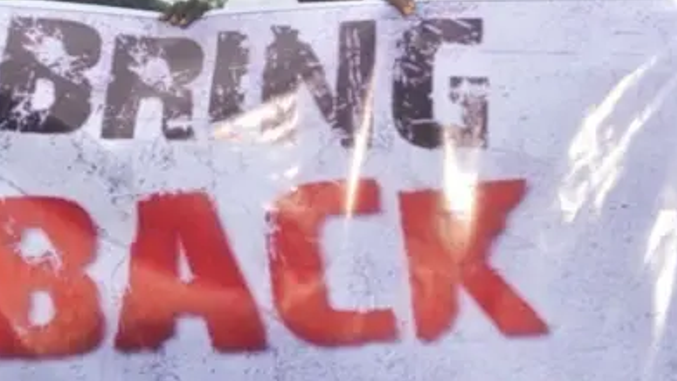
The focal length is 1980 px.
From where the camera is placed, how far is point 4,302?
4.29 m

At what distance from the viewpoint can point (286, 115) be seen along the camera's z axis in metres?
4.40

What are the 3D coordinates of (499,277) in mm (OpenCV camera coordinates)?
(344, 187, 4259)

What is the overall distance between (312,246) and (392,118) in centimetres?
34

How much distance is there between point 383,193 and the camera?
4325 millimetres

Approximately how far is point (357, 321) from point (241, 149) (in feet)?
1.53

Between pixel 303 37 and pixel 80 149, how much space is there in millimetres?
565

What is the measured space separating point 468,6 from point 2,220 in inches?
44.8

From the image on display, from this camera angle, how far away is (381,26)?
4445 millimetres

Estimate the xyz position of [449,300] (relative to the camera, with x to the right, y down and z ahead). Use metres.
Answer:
(0.24, 0.24, 4.25)

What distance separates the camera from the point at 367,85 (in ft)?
14.5

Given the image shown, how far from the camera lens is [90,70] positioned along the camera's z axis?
448 cm

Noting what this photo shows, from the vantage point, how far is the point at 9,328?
4.28 metres

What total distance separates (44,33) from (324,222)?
2.61ft

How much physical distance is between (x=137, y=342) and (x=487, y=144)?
872 millimetres

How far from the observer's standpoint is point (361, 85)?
4.41 meters

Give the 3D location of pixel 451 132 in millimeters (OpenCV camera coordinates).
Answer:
(246, -127, 4337)

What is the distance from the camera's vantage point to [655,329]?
165 inches
